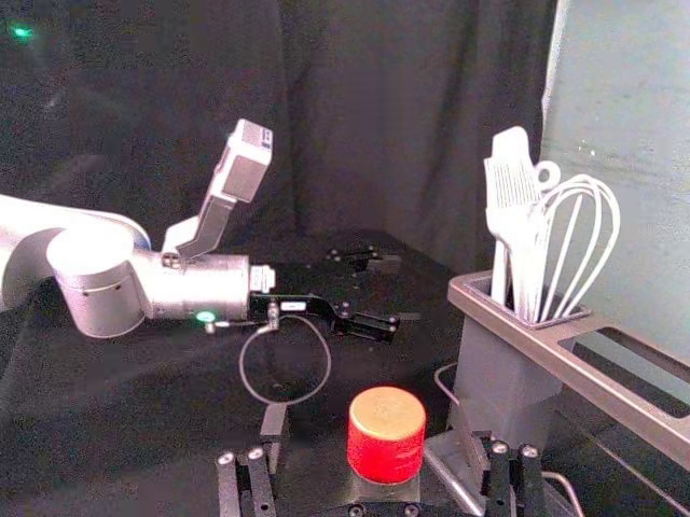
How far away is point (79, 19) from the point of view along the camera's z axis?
1.927 ft

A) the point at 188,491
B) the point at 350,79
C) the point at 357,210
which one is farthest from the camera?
the point at 357,210

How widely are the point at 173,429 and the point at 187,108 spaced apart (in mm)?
501

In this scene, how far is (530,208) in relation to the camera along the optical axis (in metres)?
0.252

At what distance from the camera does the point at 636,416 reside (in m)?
0.180

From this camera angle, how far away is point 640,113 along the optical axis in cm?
67.3

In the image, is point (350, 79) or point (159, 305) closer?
point (159, 305)

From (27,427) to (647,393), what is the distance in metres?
0.599

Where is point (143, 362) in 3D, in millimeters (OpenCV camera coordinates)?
(-211, 109, 446)

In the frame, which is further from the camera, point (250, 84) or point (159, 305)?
point (250, 84)

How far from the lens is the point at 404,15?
0.719 meters

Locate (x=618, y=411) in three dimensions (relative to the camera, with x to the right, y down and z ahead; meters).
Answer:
(0.122, 0.068, 0.187)

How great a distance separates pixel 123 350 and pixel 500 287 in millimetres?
400

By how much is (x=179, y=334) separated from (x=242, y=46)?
44.8 centimetres

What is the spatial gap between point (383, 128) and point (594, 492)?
2.133ft

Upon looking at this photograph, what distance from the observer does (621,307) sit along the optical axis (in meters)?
0.752

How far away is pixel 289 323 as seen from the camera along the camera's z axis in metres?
0.500

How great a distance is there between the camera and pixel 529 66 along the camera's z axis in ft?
2.539

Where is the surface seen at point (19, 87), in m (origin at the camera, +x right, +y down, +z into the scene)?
(-0.464, -0.246, 0.602)

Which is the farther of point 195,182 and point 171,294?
point 195,182

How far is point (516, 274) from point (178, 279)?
0.820ft

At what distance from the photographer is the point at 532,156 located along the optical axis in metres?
0.831

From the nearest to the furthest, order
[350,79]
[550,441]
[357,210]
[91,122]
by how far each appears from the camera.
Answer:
[550,441], [91,122], [350,79], [357,210]
